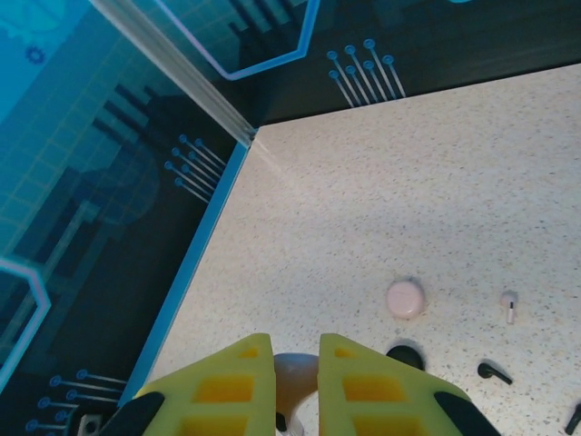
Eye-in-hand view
Which one is farther, camera-wise: the spot at pixel (95, 335) or the spot at pixel (482, 353)?
[A] the spot at pixel (482, 353)
[B] the spot at pixel (95, 335)
Answer: [B]
Distance from the spot at pixel (482, 353) to the spot at pixel (95, 335)?
[A] 43.7 cm
[B] 66.5 cm
Answer: [B]
Between the spot at pixel (392, 84) and the spot at pixel (401, 290), what's the distance?
[A] 6.3 cm
[B] 21.2 cm
[C] 38.9 cm
[D] 11.5 cm
Answer: [C]
Let me know the depth of the spot at pixel (401, 290).
[A] 85.6 cm
[B] 46.4 cm
[C] 25.1 cm
Answer: [B]
Which of the spot at pixel (455, 345) and the spot at pixel (379, 135) is at the front, depth-wise?
[A] the spot at pixel (455, 345)
[B] the spot at pixel (379, 135)
Answer: [A]
Depth to the spot at pixel (392, 84), please.
[A] 64.6 cm
[B] 42.2 cm
Answer: [A]
